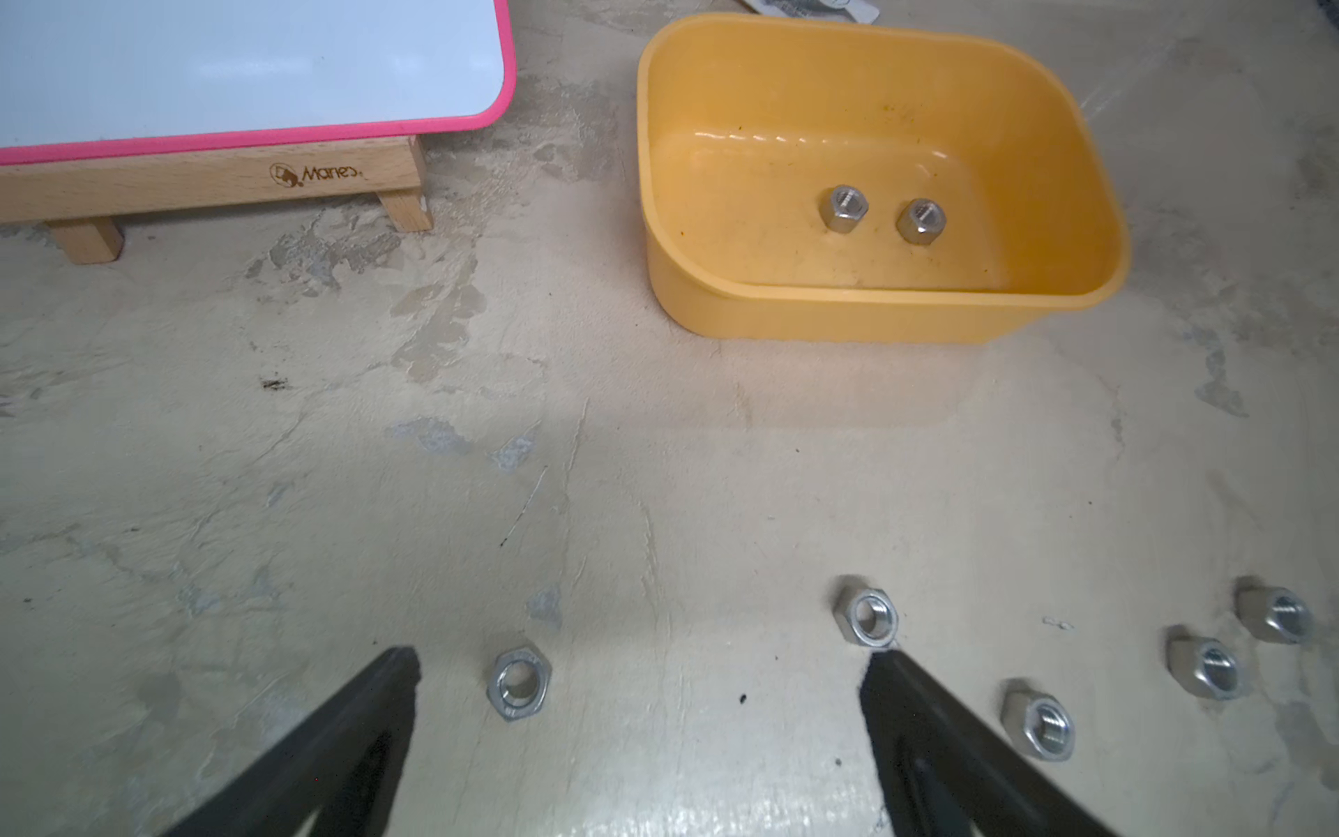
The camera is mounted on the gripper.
With x counting up from the image's left edge, would assigning the wooden strip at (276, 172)'s x to the nut at (518, 681) by mistake give an x that is too small or too large? Answer: too small
Suppose something hits the nut at (518, 681) on the side opposite the wooden strip. Does the nut at (518, 681) move left or right in the image? Answer: left
